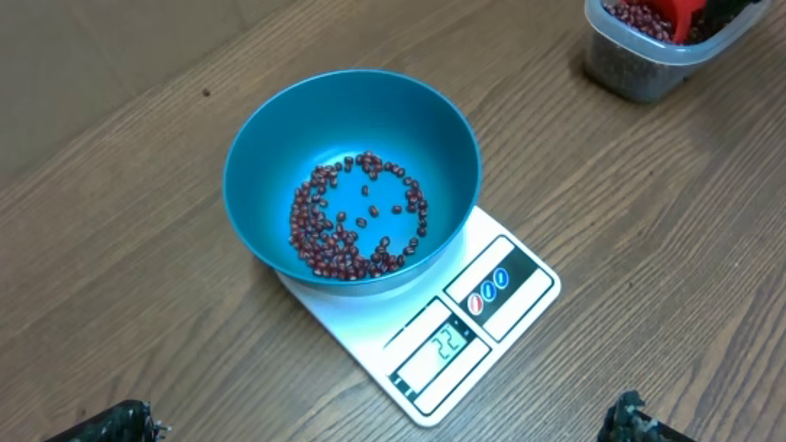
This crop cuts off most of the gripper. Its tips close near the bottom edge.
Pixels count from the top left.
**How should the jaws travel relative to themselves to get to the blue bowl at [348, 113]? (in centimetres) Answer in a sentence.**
The displacement from the fingertips to the blue bowl in the end-effector frame is 3 cm left, 2 cm up and 30 cm forward.

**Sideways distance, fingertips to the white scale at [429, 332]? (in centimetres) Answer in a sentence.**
The lateral move that lines the hand up with the white scale is 3 cm right.

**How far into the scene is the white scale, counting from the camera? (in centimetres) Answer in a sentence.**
The z-distance from the camera to the white scale is 34 cm.

